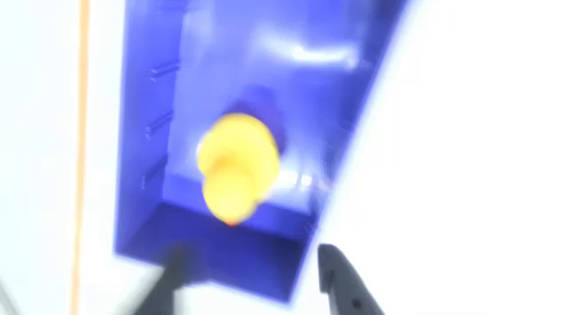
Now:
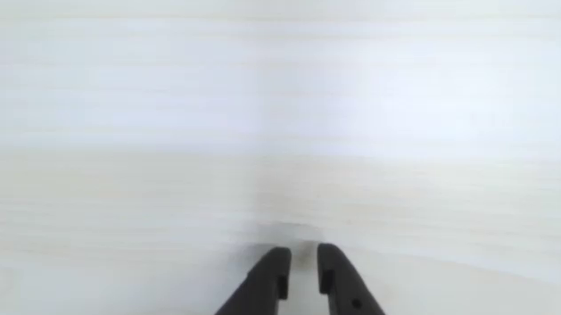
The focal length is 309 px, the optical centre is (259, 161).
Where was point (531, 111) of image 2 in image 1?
out of view
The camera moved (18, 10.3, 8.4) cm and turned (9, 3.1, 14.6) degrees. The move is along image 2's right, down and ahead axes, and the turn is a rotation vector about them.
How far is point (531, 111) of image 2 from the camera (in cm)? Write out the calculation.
Same point in image 1: out of view, so can't triangulate
Depth by eye ≈ 13.0 cm
